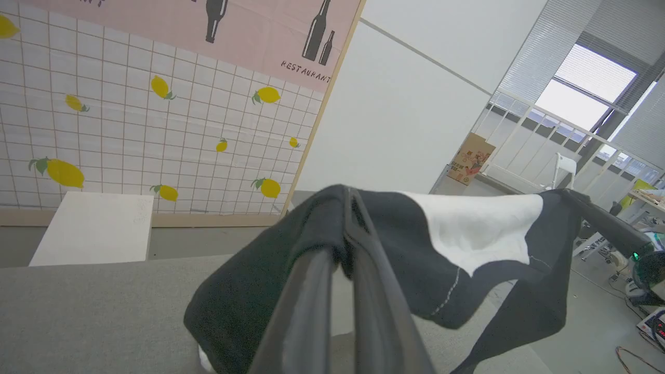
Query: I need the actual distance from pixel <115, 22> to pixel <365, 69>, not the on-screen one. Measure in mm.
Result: ~834 mm
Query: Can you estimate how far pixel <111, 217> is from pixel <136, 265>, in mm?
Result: ~431 mm
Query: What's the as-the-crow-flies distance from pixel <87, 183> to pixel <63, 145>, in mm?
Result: ~127 mm
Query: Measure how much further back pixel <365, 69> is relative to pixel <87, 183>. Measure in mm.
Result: ~367 mm
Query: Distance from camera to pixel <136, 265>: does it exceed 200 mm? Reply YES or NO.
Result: YES
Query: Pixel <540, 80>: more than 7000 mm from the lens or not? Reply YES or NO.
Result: NO
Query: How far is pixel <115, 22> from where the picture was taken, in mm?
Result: ~550 mm
